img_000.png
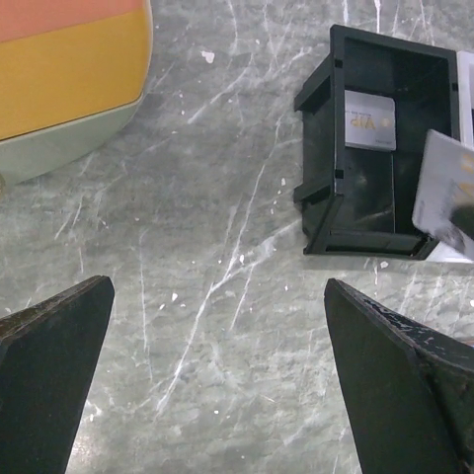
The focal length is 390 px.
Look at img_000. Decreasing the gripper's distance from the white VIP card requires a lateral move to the right.
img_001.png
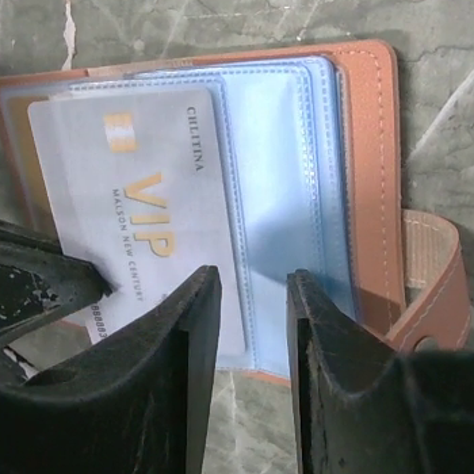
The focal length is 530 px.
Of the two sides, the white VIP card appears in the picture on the left.
